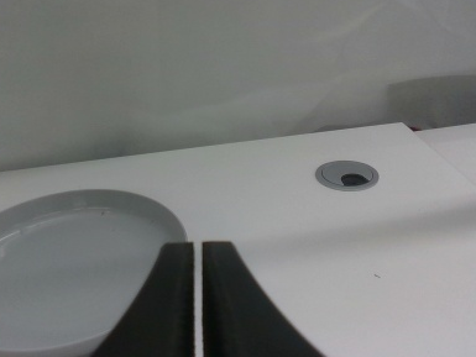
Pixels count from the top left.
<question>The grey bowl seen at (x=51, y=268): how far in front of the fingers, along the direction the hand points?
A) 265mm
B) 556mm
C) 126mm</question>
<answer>A</answer>
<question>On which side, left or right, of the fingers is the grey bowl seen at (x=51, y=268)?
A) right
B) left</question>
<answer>B</answer>
